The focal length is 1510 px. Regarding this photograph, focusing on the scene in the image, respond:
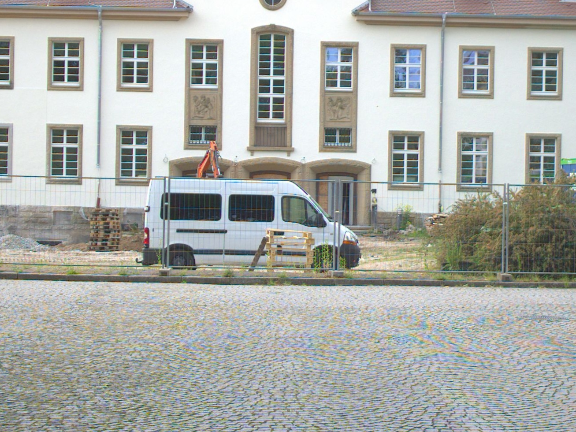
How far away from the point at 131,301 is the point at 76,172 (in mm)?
43780

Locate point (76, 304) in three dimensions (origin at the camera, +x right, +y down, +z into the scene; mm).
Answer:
(-2939, 1227, 21016)

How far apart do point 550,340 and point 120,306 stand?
6.66m

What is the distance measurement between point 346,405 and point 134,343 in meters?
5.11

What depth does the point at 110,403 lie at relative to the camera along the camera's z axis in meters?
11.4

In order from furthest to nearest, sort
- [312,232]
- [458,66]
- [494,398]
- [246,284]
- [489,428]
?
[458,66], [312,232], [246,284], [494,398], [489,428]

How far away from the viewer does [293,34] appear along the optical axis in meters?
65.2

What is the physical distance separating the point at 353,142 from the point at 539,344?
4874 centimetres

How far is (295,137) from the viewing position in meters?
65.2

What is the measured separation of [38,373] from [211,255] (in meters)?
23.4

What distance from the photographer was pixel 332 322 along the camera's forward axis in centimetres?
1900

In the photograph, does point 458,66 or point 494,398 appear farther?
point 458,66

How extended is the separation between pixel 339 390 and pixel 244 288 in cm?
1297

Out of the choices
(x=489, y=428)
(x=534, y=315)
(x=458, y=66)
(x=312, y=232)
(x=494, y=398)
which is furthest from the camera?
(x=458, y=66)

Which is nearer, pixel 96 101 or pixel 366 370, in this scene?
pixel 366 370

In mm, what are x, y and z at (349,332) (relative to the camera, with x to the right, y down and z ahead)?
(702, 1334, 17357)

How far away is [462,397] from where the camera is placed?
38.6ft

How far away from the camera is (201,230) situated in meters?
36.6

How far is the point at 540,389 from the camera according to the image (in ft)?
40.7

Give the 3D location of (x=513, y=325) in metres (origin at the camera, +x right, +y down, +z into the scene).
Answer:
(2.86, 1.38, 19.16)

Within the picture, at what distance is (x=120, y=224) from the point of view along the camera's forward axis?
54944 mm

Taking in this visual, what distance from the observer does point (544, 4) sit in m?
65.0
